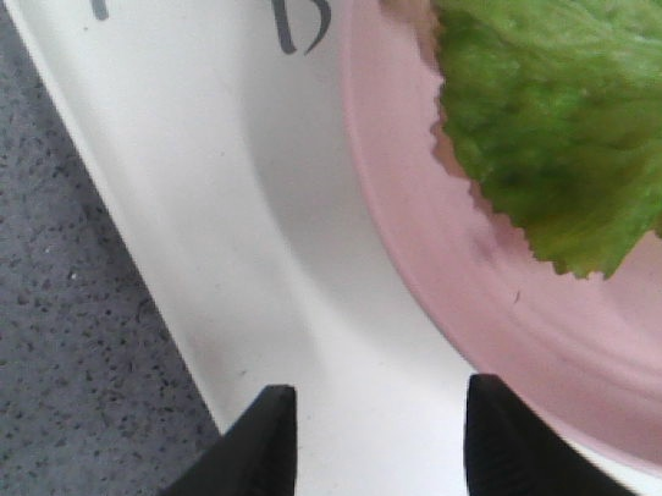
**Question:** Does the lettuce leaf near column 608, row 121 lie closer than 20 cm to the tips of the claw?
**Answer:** Yes

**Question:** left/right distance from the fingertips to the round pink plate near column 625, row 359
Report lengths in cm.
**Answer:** 6.1 cm right, roughly.

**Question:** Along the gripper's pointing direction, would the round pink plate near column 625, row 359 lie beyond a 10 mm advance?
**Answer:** Yes

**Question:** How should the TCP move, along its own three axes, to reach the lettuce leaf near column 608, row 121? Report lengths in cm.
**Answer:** It's 5.2 cm right, 5.3 cm up and 3.7 cm forward in the gripper's frame.

